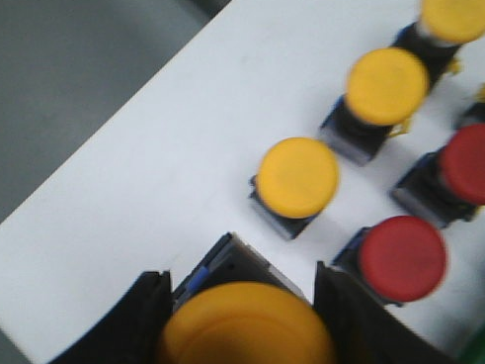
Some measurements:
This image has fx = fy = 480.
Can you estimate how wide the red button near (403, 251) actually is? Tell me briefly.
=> About 1.5 in.
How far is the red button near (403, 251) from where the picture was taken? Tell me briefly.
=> Somewhere near 8.5 in.
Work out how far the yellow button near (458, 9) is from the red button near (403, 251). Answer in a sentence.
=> I'd say 4.8 in.
